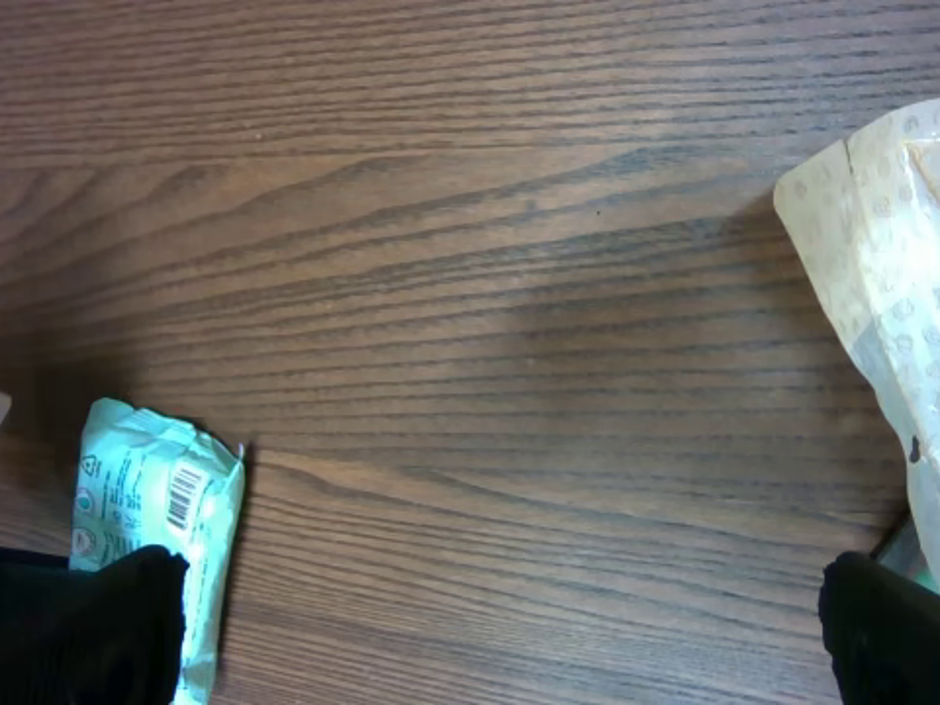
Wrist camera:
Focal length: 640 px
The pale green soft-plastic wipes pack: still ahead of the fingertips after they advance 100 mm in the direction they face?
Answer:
yes
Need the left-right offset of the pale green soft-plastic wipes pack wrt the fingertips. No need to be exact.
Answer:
left: 148 mm
